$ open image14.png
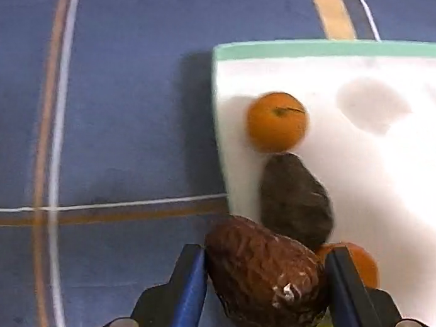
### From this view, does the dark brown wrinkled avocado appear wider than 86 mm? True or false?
False

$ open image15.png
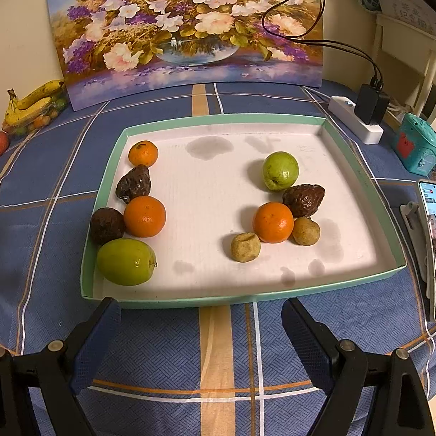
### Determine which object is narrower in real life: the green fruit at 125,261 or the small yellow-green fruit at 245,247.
The small yellow-green fruit

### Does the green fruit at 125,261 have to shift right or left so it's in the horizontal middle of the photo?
Right

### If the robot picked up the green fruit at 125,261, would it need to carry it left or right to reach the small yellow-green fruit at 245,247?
Right

